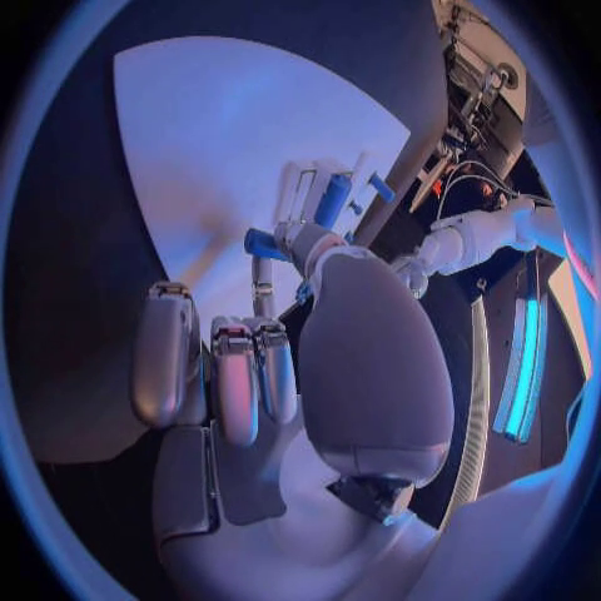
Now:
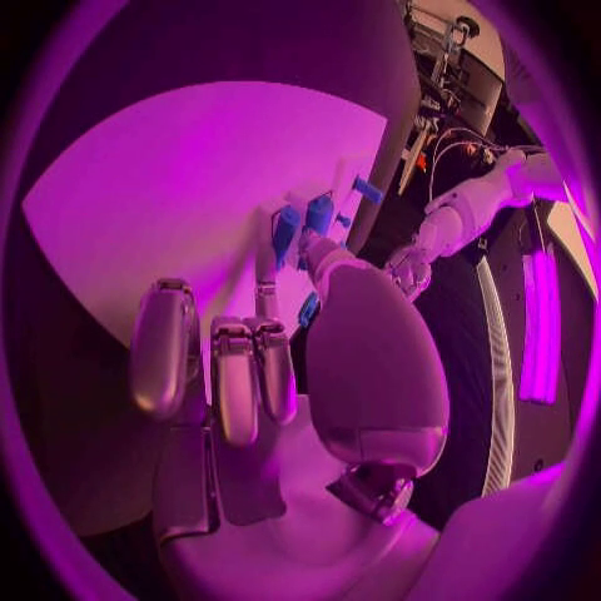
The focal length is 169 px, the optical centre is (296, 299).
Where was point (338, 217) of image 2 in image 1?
[352, 203]
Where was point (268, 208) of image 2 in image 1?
[299, 165]
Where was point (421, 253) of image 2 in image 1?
[421, 265]
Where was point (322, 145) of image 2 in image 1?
[351, 133]
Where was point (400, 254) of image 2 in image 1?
[400, 261]
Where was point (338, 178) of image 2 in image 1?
[359, 166]
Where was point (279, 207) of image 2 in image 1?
[308, 168]
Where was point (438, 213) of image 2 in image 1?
[443, 232]
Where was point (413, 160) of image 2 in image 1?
[429, 184]
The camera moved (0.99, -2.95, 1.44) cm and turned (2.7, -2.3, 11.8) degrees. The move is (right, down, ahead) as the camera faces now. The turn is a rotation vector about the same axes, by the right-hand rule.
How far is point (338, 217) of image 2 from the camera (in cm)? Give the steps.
Same point in image 1: (352, 203)
Lens distortion: too large to triangulate
Depth by eye ≈ 22.8 cm
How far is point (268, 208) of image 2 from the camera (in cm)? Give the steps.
Same point in image 1: (299, 165)
Lens distortion: too large to triangulate
Depth by eye ≈ 11.3 cm
